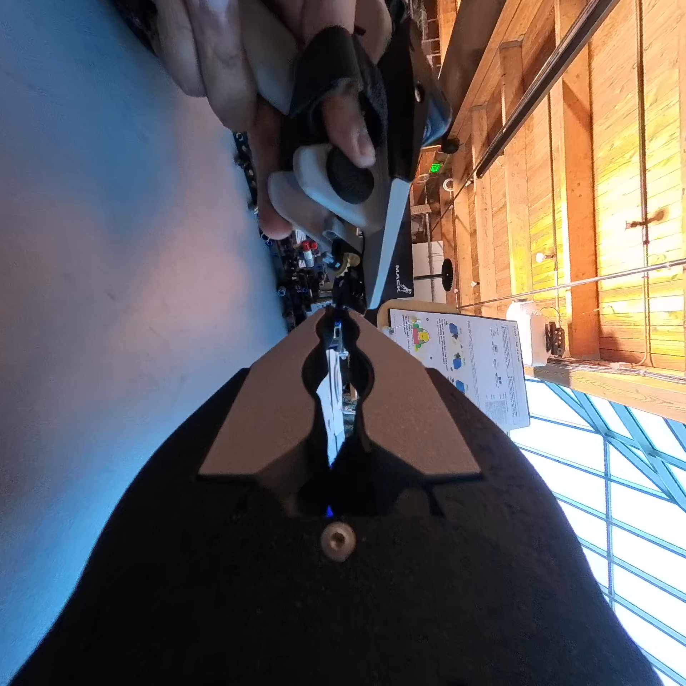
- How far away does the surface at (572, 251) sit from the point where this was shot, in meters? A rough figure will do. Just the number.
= 3.30
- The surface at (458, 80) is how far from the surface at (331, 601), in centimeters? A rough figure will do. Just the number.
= 675
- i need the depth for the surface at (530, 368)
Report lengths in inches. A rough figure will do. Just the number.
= 149
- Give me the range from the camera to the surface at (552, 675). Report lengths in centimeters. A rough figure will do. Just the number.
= 4
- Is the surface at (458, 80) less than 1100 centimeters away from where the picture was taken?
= yes
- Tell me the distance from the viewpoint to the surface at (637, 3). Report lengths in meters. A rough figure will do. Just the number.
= 2.53
